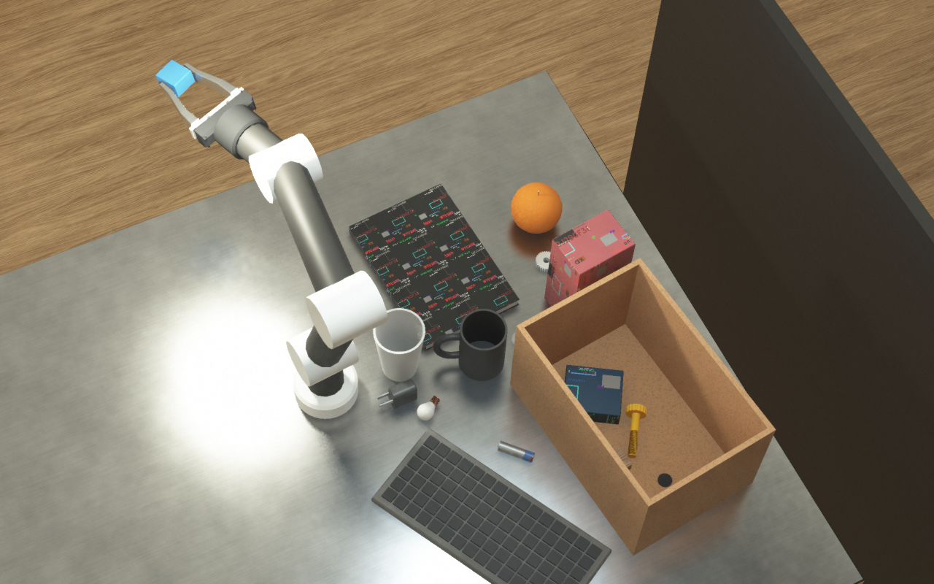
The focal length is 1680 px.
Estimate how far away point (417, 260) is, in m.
2.431
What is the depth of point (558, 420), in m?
2.238
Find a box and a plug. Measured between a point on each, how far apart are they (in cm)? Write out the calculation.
Box: pixel (597, 391), depth ≈ 231.7 cm
Plug: pixel (400, 394), depth ≈ 230.1 cm
Offset across the image ≈ 27.0 cm
Depth offset = 231.7 - 230.1 = 1.6 cm
Straight-line distance = sqrt(offset across the image^2 + depth offset^2) = sqrt(27.0^2 + 1.6^2) = 27.0 cm
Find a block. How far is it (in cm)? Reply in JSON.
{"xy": [176, 77], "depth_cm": 229.2}
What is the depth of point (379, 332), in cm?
230.2
